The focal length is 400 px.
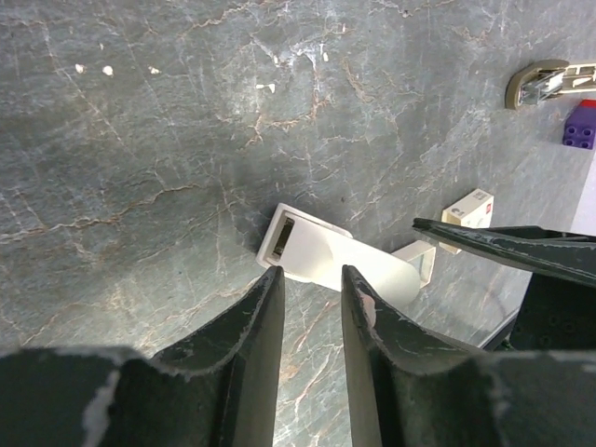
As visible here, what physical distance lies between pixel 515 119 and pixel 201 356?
0.353 metres

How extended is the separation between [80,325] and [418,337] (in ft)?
0.367

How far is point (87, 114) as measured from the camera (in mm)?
118

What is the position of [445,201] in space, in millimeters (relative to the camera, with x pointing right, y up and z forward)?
(109, 16, 292)

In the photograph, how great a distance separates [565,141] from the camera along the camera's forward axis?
0.450 m

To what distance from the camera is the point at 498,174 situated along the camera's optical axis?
13.72 inches

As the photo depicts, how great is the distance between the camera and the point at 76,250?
0.128 meters

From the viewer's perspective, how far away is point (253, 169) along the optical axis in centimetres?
16.5

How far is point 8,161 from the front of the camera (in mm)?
109

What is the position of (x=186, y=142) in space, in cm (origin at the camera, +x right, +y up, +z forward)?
(-3.8, 2.8, 14.2)

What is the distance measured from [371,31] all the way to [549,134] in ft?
1.075

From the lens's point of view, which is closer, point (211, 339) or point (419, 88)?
point (211, 339)

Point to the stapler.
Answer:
(334, 259)

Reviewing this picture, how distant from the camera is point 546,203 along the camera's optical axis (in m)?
0.491

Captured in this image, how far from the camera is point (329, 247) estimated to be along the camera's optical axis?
0.570ft

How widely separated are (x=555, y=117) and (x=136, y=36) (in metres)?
0.435

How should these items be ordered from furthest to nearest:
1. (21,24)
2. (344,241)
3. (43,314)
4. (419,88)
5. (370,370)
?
(419,88)
(344,241)
(43,314)
(21,24)
(370,370)

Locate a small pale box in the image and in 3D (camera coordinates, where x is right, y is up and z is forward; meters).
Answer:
(471,207), at (0.132, 0.012, 0.299)

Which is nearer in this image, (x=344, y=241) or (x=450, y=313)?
(x=344, y=241)
